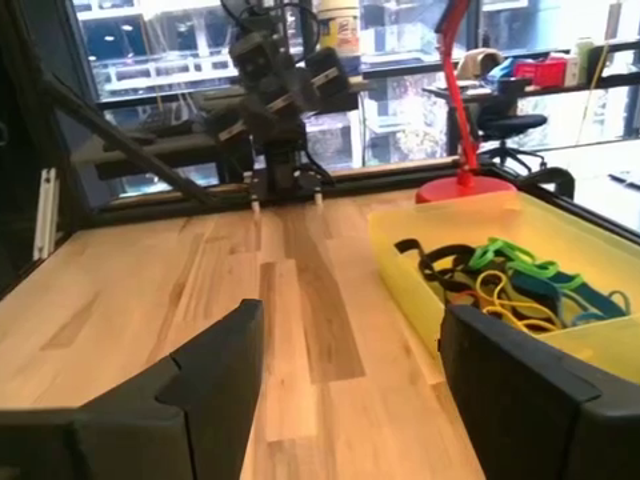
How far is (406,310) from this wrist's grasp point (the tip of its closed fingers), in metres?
0.308

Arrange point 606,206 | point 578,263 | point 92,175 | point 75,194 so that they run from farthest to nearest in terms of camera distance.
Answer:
point 606,206
point 92,175
point 75,194
point 578,263

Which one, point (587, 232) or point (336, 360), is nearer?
point (336, 360)

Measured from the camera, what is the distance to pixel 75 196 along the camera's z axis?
70.2cm

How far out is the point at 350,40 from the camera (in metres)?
1.111

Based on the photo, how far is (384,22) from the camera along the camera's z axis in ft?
10.358

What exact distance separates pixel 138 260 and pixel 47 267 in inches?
5.06

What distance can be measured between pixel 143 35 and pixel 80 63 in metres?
0.459

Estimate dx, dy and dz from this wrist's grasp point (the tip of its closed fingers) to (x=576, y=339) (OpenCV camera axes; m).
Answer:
(0.148, 0.041, 0.155)

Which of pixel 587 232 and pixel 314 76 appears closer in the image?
pixel 587 232

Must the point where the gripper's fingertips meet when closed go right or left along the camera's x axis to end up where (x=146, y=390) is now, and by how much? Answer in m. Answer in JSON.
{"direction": "left", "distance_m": 0.035}

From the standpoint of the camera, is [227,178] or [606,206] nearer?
[227,178]

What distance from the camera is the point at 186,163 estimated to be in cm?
105.8

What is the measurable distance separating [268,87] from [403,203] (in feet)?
0.931

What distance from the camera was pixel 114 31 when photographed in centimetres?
294.9

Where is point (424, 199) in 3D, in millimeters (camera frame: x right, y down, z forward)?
(154, -60, 640)

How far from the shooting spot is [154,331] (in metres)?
0.423

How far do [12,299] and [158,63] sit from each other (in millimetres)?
2979

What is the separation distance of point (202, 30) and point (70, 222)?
108.41 inches

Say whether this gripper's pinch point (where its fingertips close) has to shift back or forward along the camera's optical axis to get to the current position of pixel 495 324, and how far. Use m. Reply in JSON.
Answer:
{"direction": "back", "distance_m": 0.020}

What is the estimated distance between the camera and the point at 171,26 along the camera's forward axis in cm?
298.5

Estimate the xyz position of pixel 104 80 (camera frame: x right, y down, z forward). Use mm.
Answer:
(-1532, -1133, 3058)

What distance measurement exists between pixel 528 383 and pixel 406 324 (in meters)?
0.334

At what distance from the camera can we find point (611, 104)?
3504 mm

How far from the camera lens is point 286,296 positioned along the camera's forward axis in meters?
0.459

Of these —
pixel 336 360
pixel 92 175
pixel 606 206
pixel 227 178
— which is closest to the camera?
pixel 336 360

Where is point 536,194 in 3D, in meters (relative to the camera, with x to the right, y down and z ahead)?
(0.322, -0.068, 0.643)
